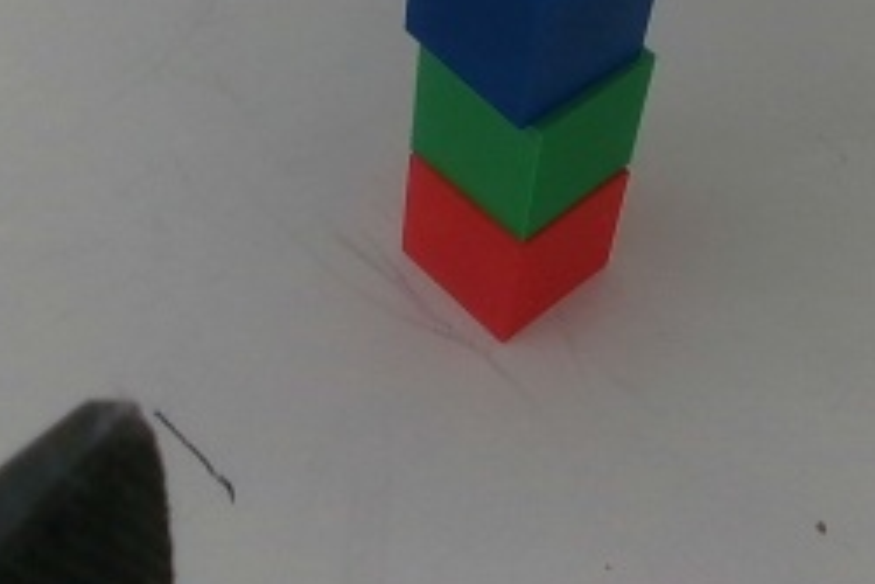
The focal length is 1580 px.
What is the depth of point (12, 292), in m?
0.496
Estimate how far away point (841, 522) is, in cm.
48.3
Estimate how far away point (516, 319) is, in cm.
50.6
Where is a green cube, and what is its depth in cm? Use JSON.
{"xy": [519, 169], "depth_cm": 45.3}
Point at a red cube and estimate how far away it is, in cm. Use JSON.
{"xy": [505, 274], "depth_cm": 48.8}
